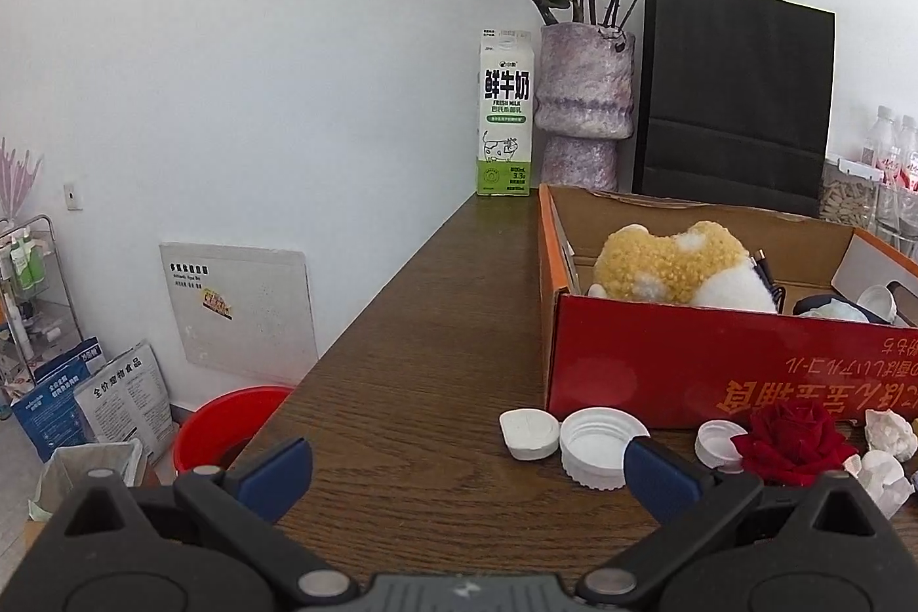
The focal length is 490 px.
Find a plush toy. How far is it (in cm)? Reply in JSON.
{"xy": [700, 267], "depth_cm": 26.9}
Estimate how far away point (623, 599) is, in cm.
5.6
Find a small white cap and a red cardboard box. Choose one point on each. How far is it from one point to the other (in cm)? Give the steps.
Small white cap: at (529, 429), depth ≈ 21.9 cm
Red cardboard box: at (678, 367), depth ≈ 21.0 cm
Gap across the image ≈ 7.4 cm
Depth gap = 21.9 − 21.0 = 0.9 cm
Straight-line distance = √(gap across the image² + depth gap²) = √(7.4² + 0.9²) = 7.5 cm
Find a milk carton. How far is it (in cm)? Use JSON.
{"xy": [507, 56], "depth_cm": 57.5}
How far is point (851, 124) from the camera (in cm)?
54.9
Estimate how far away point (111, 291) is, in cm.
110.8
